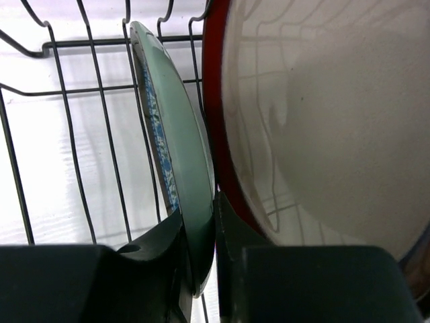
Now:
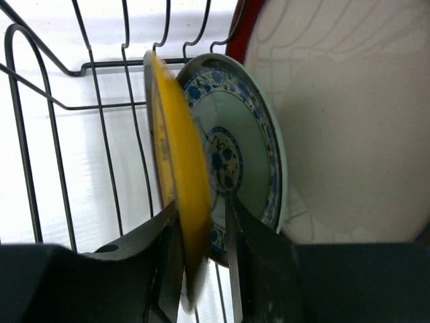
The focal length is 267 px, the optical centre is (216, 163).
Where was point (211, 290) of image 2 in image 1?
hidden
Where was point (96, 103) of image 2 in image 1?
[60, 89]
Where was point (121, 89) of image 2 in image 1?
[90, 72]
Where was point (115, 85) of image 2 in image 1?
[84, 68]
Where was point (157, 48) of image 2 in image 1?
[126, 24]
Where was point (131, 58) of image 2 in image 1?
[99, 36]
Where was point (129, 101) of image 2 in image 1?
[97, 85]
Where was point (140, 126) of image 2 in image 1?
[109, 113]
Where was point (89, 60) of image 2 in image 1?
[49, 40]
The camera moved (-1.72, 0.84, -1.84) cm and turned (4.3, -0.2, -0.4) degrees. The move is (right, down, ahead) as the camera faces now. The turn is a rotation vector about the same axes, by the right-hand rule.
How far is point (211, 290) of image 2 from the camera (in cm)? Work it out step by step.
Match in image 1: hidden, so can't triangulate
Estimated depth ≈ 26.6 cm
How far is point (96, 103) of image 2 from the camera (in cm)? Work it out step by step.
Match in image 1: (60, 89)
Lens distortion: small
With the camera's turn undone = (60, 89) rotated by (-4.3, 0.2, 0.4) degrees = (64, 109)
Parallax in x = 64 − 96 = -32 px
Pixels from centre = 64 − 216 = -152 px
Depth = (focal length × move right − pixels from centre × move ahead) ÷ parallax = (267 × (-1.72) − (-152) × (-1.84)) ÷ (-32) = (-459.24 − 279.68) ÷ (-32) = -738.92 ÷ (-32) = 23.1 cm
